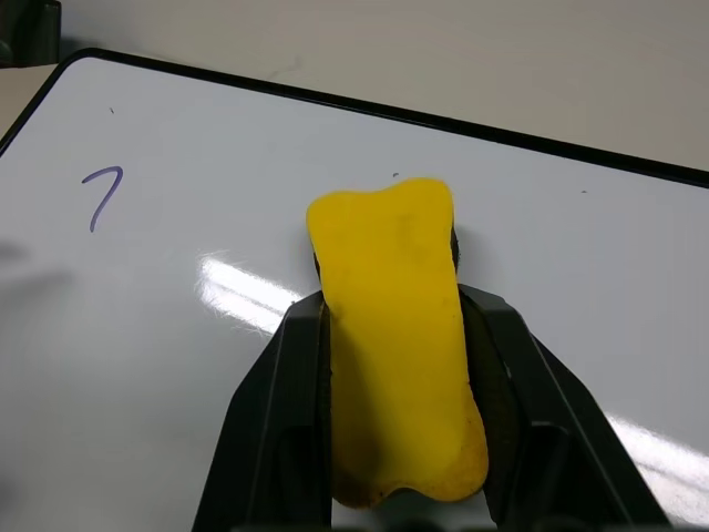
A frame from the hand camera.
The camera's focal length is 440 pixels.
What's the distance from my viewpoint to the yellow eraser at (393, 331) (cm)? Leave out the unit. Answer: 8.8
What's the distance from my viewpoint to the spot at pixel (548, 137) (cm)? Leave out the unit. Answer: 12.5
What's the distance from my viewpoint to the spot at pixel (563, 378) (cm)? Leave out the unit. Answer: 6.8
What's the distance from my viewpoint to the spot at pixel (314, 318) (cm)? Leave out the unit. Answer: 8.3
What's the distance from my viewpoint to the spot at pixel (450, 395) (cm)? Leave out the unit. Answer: 8.2
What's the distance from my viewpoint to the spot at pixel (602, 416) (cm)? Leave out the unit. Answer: 6.4
